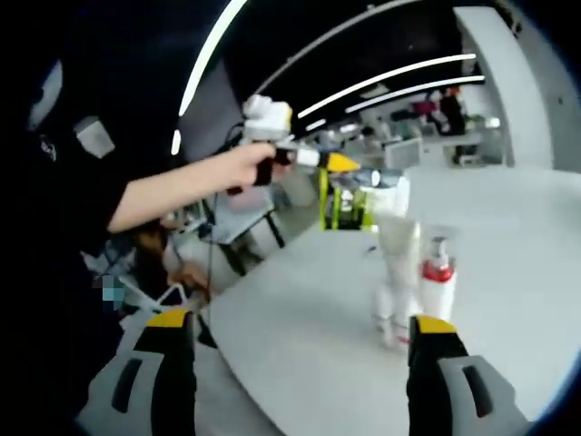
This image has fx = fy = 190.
<question>Estimate the distance from the camera to the surface at (434, 220). In cm, please.</question>
<answer>46.0</answer>
<question>Estimate the distance from the camera to the surface at (259, 346). In cm, please.</question>
<answer>31.3</answer>
<question>Estimate the distance from the camera to the surface at (399, 362). In cm, please.</question>
<answer>18.8</answer>
